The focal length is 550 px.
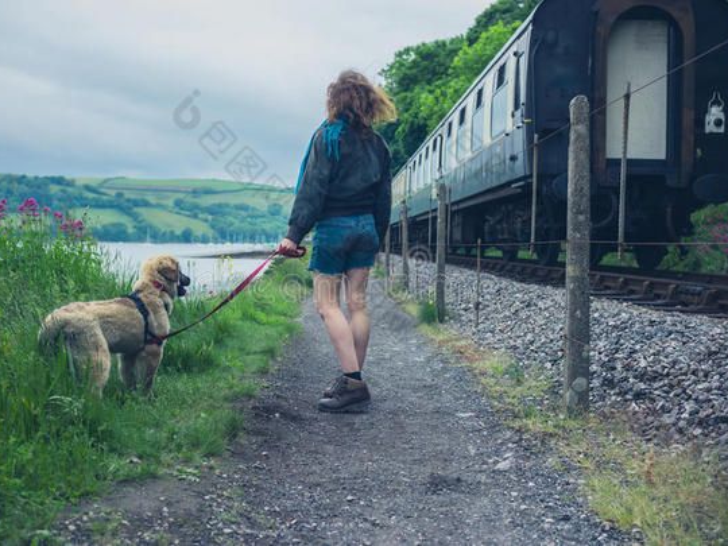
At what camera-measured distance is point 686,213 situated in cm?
862

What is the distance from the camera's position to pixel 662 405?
11.1 ft

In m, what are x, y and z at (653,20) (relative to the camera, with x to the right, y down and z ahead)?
(4.07, -3.55, 7.83)

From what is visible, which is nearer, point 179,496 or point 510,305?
point 179,496

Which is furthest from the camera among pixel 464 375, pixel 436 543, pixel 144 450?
pixel 464 375

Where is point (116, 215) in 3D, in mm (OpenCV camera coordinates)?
(-22734, -5326, 50059)

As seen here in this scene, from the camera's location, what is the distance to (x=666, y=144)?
785 cm

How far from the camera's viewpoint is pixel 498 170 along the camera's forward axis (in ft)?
30.4

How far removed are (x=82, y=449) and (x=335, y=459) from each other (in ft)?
4.25

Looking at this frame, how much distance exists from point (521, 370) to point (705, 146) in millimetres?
5359

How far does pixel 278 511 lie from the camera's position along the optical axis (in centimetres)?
244

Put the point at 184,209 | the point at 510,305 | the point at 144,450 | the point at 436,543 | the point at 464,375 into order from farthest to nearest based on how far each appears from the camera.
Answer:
1. the point at 184,209
2. the point at 510,305
3. the point at 464,375
4. the point at 144,450
5. the point at 436,543

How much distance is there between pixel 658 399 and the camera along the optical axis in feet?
11.5

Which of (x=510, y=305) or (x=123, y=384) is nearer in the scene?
(x=123, y=384)

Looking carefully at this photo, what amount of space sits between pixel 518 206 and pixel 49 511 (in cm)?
925

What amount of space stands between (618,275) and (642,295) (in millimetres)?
837

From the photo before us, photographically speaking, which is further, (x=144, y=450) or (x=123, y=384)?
(x=123, y=384)

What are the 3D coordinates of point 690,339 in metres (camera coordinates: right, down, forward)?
(2.51, 0.51, 4.28)

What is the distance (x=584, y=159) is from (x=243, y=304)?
539 cm

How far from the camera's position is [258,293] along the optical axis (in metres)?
9.88

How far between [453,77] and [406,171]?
10836 millimetres

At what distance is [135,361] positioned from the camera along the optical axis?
3501 mm

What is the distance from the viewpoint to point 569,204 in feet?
12.4
